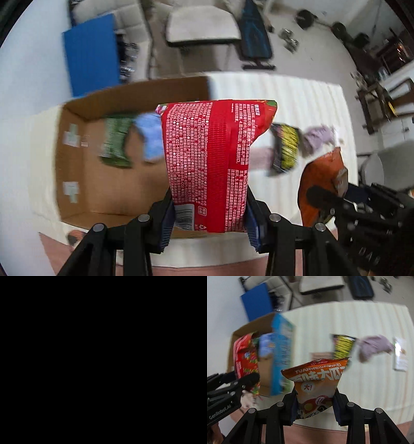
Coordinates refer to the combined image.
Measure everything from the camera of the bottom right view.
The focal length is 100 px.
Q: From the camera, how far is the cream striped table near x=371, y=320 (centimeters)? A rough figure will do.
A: 27 cm.
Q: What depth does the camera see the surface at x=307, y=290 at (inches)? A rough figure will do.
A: 29 in.
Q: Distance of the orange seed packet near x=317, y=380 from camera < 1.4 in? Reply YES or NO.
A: NO.
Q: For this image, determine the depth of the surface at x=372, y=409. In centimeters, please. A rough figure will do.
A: 24 cm.
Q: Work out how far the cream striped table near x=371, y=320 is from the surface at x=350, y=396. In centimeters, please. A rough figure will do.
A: 27 cm.
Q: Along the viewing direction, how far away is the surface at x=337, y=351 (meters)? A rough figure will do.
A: 0.27 m.
